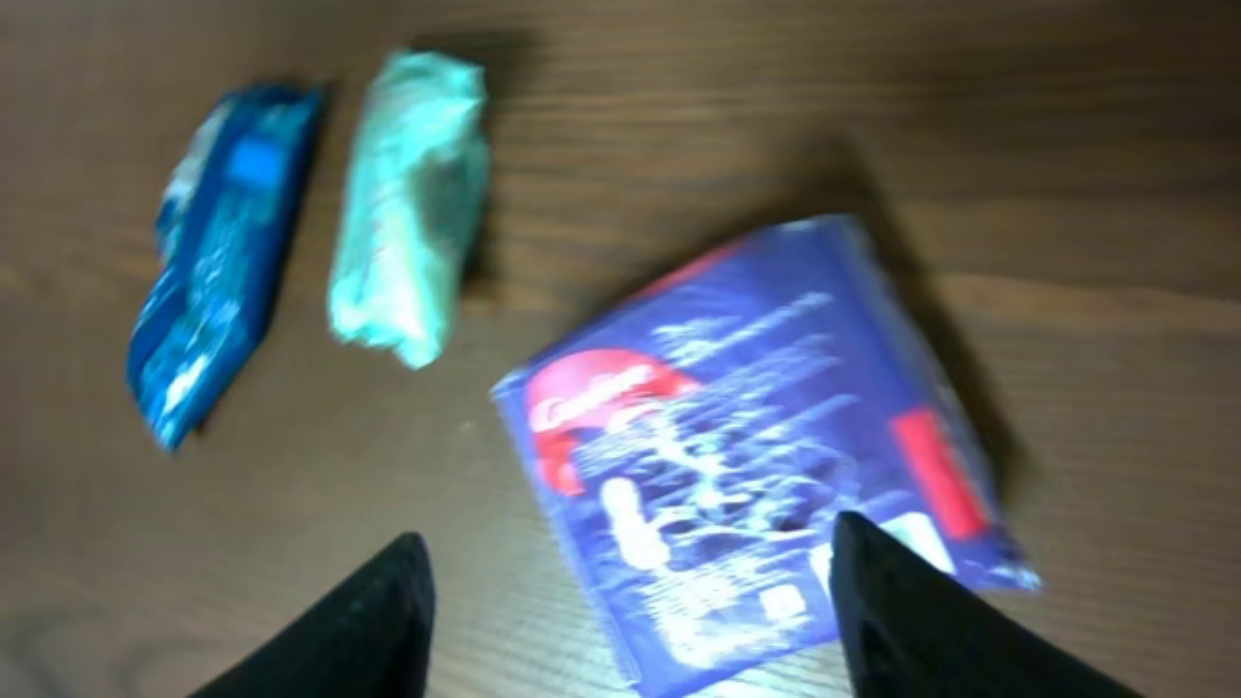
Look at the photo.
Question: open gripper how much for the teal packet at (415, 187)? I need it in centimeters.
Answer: 5.5 centimeters

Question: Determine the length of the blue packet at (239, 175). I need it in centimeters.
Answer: 18.0 centimeters

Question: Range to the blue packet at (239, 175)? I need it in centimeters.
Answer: 27.4 centimeters

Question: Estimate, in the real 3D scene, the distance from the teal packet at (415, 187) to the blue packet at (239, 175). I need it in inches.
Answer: 4.0 inches

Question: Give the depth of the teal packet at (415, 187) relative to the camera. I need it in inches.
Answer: 9.1 inches

